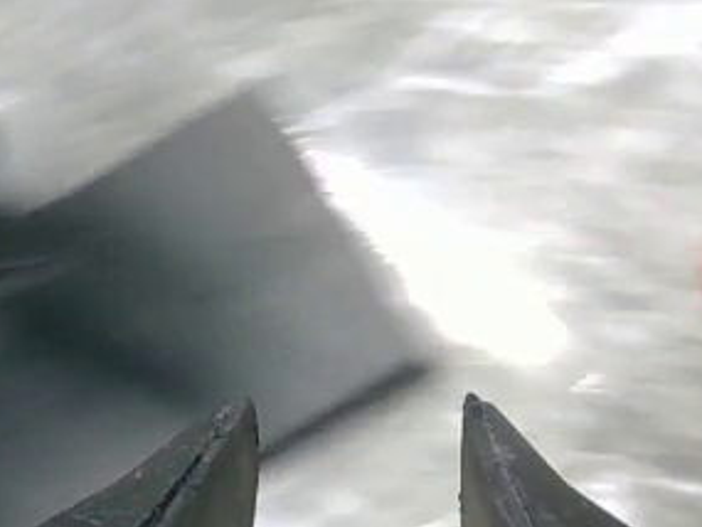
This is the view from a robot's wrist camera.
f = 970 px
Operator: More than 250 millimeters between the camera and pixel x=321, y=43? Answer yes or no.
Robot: yes
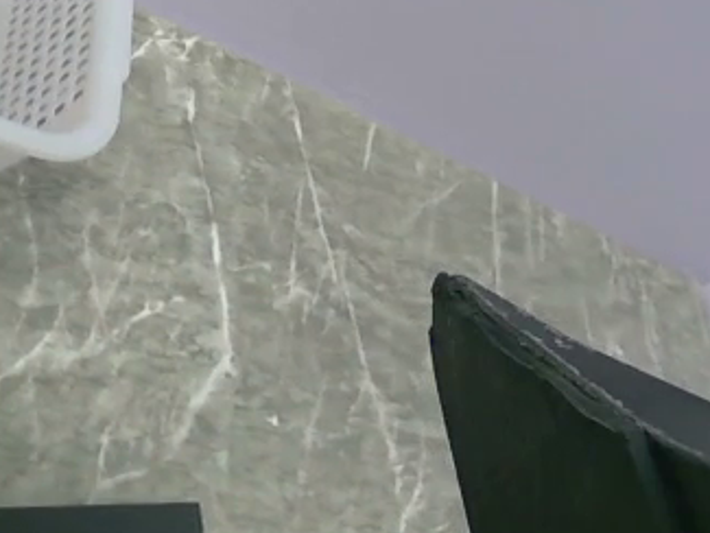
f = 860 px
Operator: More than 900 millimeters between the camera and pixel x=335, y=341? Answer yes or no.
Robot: no
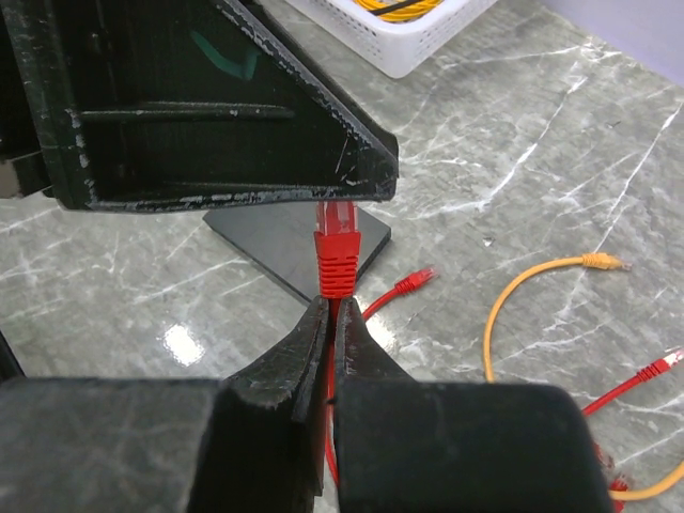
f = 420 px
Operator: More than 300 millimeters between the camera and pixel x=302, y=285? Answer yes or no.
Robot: yes
